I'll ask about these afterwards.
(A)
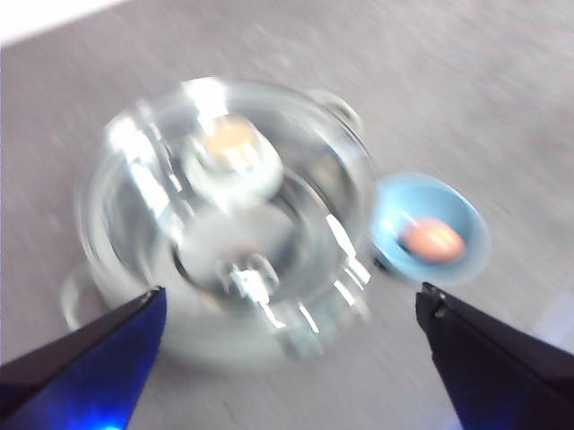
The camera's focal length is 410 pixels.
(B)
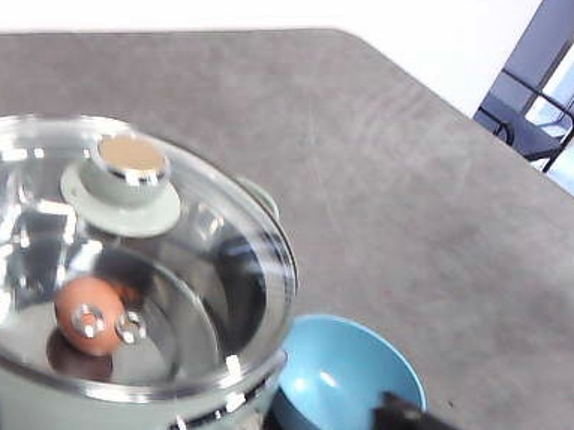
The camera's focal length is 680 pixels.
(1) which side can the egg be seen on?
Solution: left
